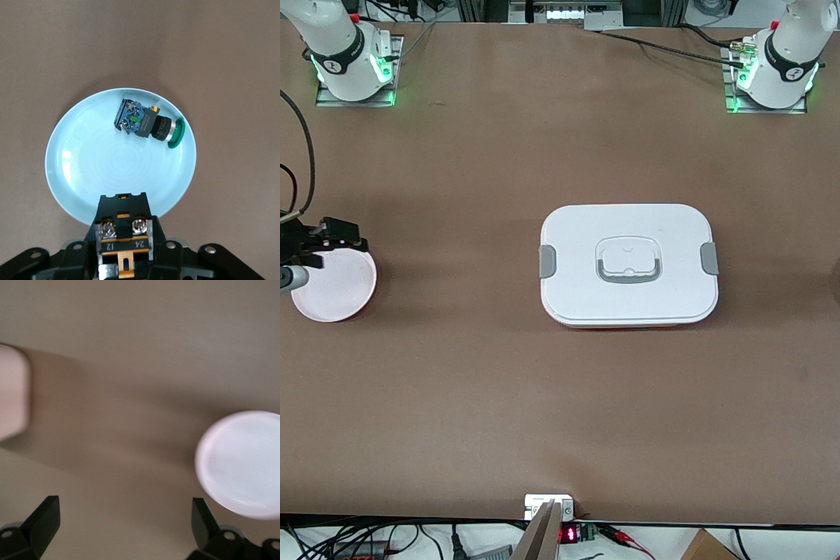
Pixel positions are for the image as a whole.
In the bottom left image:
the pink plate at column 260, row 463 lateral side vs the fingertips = right
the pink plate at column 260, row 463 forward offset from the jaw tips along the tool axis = 213 millimeters
